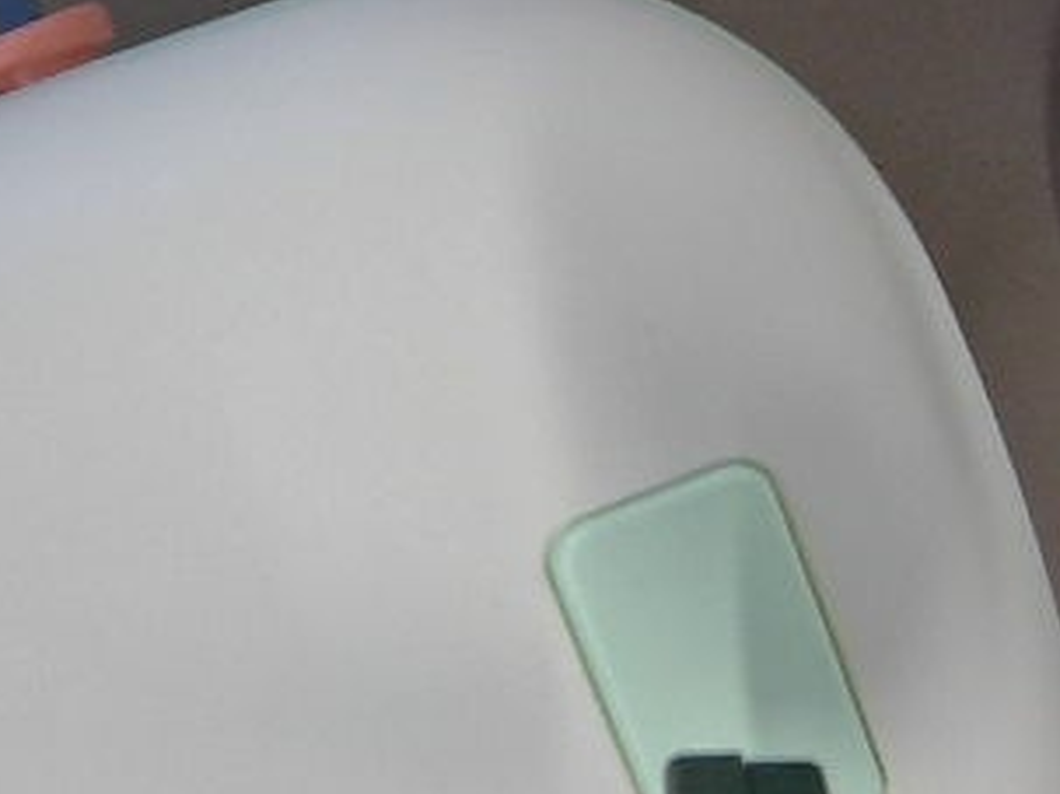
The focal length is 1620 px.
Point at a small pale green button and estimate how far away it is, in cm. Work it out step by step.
Location: (680, 585)
Endpoints: (607, 714), (826, 631)
Size in the image = sqrt((826 - 607)^2 + (714 - 631)^2) = 234 px
True size ≈ 2.5 cm
Depth = focal length * true size / size in the image = 1620 * 2.5 / 234 = 17.3 cm
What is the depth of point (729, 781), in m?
0.152
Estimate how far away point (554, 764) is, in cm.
17.6
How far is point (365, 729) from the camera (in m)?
0.175
